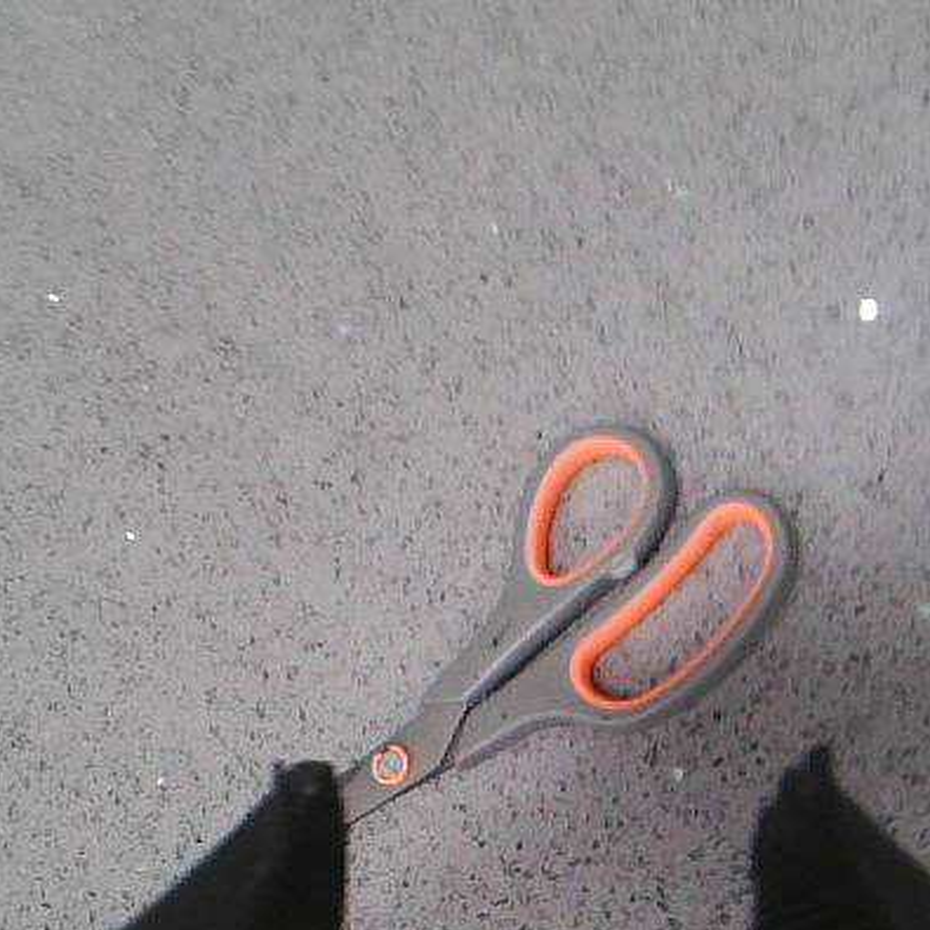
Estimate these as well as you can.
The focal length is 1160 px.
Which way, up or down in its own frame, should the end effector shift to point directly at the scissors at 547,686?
down
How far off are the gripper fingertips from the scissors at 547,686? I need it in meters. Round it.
0.18 m
